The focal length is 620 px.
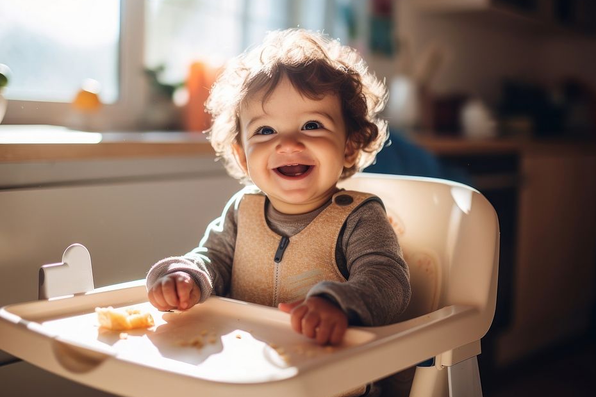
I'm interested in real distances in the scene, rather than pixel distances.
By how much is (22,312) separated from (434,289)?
558mm

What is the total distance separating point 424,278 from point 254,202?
0.30 metres

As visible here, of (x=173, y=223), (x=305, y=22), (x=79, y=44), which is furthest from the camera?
(x=305, y=22)

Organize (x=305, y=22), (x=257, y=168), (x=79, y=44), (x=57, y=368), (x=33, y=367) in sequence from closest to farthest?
(x=57, y=368) → (x=257, y=168) → (x=33, y=367) → (x=79, y=44) → (x=305, y=22)

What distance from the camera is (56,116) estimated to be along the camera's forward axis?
1.68 m

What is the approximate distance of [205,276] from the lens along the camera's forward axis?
2.77 feet

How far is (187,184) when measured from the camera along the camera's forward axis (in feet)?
4.72

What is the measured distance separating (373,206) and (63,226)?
23.9 inches

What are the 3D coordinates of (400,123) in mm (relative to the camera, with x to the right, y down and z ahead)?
(442, -325, 2670)

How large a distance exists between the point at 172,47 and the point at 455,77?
5.79 ft

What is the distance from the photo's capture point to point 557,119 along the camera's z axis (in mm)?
3239

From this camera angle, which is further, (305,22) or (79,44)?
(305,22)

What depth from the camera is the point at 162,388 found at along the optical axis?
0.55m

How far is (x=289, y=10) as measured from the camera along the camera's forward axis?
245 cm

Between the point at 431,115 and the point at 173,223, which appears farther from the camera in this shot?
the point at 431,115

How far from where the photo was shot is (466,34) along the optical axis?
3323 mm

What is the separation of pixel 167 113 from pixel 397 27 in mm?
1396

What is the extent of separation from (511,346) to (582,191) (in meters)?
0.79

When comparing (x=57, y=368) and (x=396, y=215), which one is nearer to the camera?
(x=57, y=368)

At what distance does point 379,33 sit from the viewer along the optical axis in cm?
277

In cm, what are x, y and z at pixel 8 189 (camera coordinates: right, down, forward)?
(-51, -2, 108)

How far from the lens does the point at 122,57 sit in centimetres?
186

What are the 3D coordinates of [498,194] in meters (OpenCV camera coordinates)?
(0.75, -0.01, 2.33)
